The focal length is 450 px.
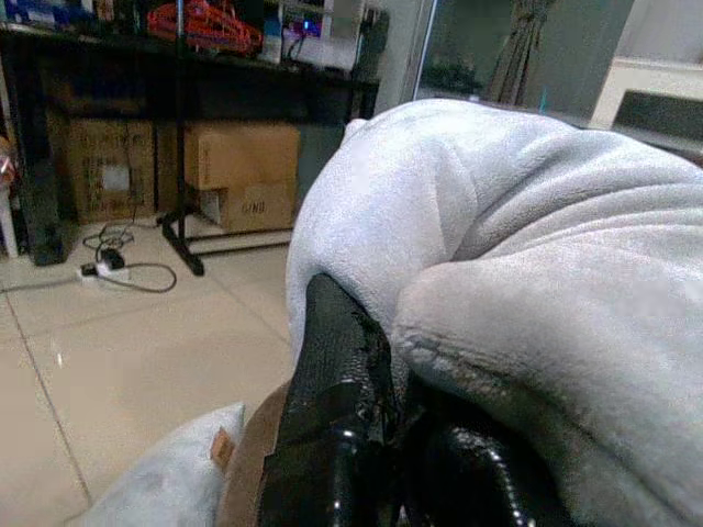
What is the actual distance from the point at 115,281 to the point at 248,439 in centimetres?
103.5

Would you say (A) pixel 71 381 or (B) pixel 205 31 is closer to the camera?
(A) pixel 71 381

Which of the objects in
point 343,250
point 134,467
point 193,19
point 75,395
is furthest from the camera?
point 193,19

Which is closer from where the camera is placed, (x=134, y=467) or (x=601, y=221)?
(x=601, y=221)

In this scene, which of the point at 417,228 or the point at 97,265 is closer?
the point at 417,228

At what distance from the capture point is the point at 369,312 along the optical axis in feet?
0.25

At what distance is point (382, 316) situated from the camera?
7.6 cm

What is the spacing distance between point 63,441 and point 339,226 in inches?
41.05

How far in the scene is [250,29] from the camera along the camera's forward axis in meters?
1.33

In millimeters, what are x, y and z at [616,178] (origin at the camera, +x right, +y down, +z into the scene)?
(64, -20, 109)

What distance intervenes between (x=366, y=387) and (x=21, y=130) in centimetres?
151.5

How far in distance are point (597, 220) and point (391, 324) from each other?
0.191 feet

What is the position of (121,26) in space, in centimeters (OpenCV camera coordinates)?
(-79.3, -79.7, 151.3)

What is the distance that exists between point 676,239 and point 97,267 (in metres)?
1.48

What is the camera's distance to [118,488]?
1.651 feet

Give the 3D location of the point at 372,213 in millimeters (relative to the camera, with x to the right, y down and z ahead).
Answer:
(4, -10, 91)

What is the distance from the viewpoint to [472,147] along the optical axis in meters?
0.12

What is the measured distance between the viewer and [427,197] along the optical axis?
11.0cm

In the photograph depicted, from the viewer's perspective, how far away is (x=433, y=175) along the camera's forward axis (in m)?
0.11

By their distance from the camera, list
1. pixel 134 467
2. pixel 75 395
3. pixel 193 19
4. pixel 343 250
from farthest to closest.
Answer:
1. pixel 193 19
2. pixel 75 395
3. pixel 134 467
4. pixel 343 250

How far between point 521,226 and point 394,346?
0.06 meters

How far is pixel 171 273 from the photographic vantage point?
4.743 feet

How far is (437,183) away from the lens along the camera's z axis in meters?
0.11
